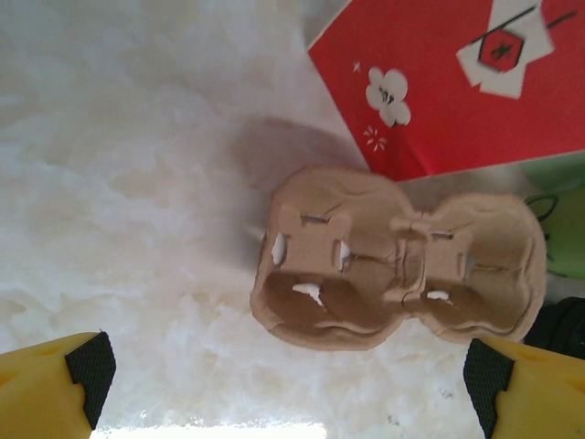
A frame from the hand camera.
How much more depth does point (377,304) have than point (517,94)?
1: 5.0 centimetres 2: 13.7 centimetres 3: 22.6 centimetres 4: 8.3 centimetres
4

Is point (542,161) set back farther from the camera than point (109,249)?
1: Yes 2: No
1

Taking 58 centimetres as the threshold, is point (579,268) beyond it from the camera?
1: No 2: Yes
1

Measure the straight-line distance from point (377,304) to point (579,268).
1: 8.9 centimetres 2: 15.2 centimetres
2

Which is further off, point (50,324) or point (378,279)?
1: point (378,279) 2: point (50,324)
1

